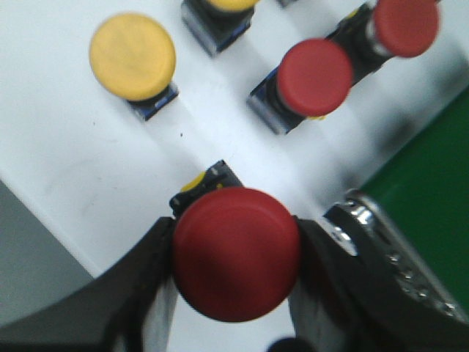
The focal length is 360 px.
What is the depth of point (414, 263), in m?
0.20
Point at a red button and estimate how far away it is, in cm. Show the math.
Position in the image: (237, 238)
Edge pixels: (235, 187), (235, 321)
Size in the image = 321 - 187 = 134 px
Physical size: about 3.9 cm
Depth = focal length * physical size / size in the image = 360 * 3.9 / 134 = 10.5 cm
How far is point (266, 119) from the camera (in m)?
0.24
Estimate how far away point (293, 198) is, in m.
0.26
